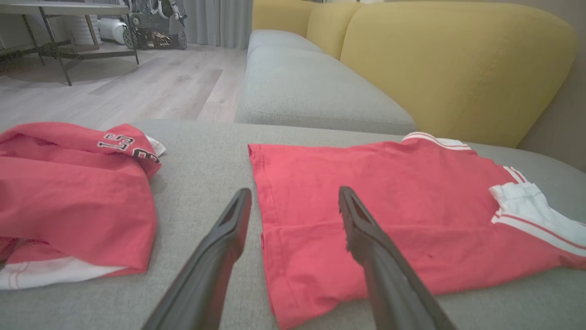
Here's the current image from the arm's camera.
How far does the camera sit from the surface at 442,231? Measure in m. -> I'd say 0.233 m.
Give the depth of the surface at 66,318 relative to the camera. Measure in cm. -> 15.2 cm, roughly.
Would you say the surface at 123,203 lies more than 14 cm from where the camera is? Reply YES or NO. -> YES
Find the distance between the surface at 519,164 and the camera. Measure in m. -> Its depth is about 0.439 m.
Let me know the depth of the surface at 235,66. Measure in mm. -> Looks like 2391 mm.
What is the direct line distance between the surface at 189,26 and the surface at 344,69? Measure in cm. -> 315.1 cm
